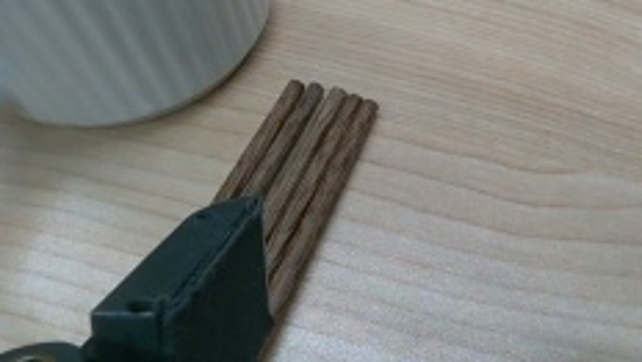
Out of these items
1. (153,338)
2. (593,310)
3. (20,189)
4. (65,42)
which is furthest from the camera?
(20,189)

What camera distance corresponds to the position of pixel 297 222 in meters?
0.144

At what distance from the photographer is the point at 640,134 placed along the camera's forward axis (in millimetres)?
146

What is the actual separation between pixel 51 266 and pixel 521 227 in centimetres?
11.1

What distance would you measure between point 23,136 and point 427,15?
11.8 cm

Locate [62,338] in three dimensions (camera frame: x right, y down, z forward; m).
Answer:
(-0.055, 0.034, 0.140)

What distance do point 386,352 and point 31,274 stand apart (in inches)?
3.35

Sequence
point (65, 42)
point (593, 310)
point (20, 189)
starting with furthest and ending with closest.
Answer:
point (20, 189) > point (65, 42) > point (593, 310)

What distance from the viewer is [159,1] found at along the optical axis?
0.143 metres

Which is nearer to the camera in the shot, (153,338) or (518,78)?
(153,338)

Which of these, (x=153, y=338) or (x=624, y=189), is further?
(x=624, y=189)

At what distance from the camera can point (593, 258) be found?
5.08 inches

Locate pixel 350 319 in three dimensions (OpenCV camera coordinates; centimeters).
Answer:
(0.7, 3.0, 13.1)

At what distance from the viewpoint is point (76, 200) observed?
162mm

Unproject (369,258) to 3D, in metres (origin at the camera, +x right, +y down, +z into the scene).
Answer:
(0.012, 0.018, 0.139)

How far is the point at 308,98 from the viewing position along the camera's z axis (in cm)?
16.5

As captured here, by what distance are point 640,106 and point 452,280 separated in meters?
0.073

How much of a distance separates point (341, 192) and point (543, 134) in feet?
0.179

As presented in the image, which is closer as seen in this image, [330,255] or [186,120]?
[330,255]

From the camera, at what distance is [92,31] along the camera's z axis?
0.464 ft

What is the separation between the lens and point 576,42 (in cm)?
16.6

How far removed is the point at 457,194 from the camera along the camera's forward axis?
14.5cm

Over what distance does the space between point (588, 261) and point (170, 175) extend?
0.105 metres
